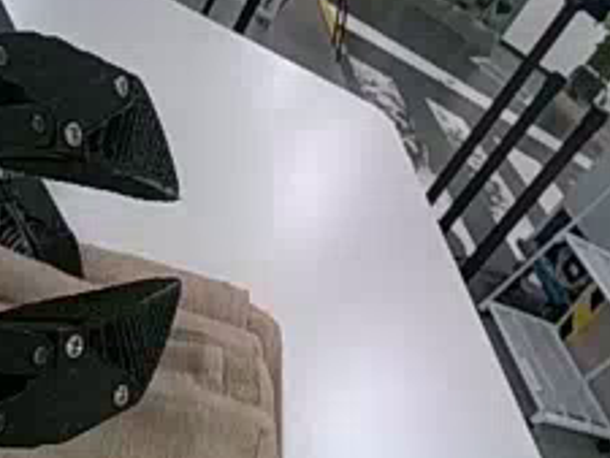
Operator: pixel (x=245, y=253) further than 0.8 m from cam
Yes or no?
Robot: no
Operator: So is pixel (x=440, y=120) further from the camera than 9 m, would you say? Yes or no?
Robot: no
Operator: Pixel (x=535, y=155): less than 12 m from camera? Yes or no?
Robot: yes
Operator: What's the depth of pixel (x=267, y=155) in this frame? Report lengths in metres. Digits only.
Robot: 0.55
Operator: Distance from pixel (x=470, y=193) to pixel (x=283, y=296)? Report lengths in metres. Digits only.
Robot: 2.09
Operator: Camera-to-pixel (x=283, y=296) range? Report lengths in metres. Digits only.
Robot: 0.41
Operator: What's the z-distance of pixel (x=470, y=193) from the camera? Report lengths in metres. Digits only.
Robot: 2.37
